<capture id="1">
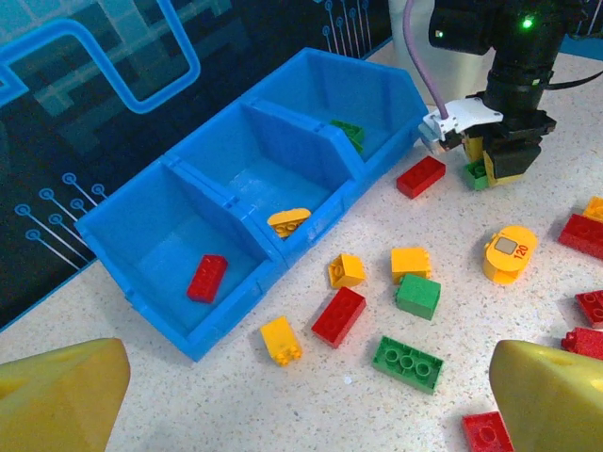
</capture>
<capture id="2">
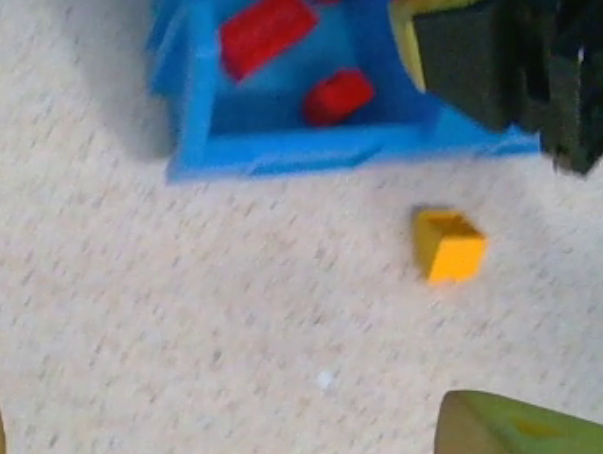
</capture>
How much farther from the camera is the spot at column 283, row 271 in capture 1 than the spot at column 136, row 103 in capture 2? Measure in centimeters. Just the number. 7
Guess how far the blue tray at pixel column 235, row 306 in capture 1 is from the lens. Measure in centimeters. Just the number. 42
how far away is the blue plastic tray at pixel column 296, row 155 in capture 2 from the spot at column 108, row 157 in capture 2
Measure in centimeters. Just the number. 11
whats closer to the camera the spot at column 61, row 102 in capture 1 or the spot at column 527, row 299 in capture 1 spot at column 527, row 299 in capture 1
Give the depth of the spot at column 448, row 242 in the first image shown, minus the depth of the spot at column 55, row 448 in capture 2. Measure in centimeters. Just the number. 12
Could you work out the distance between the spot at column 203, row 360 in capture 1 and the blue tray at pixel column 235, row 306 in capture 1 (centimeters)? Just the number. 8
